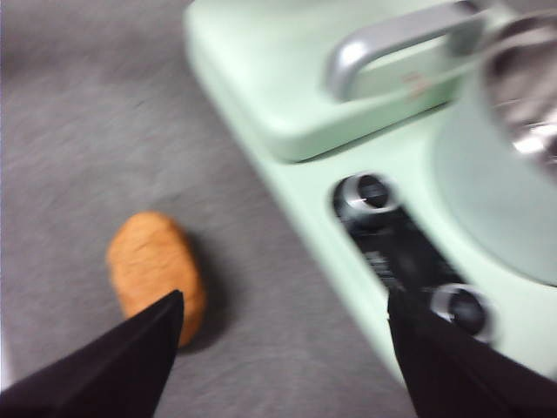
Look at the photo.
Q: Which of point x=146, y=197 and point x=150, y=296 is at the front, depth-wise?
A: Point x=150, y=296 is in front.
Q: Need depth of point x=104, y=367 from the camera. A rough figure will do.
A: Depth: 79 mm.
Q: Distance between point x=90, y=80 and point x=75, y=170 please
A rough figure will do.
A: ~105 mm
